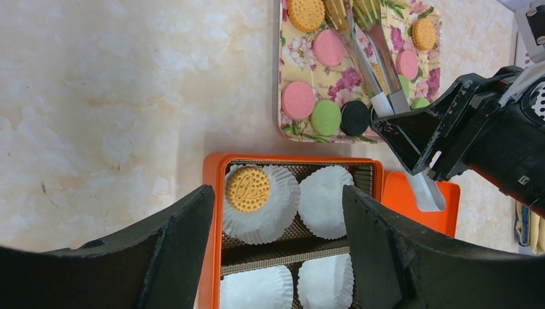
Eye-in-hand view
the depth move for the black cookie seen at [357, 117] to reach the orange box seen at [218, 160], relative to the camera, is closer
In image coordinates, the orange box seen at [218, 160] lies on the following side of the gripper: left.
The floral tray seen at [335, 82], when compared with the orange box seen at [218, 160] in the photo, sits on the right.
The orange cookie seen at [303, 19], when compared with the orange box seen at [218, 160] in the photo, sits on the right.
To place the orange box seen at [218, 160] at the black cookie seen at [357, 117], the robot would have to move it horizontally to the right in the image.
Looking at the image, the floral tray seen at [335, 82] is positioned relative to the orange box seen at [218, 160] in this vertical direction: up.
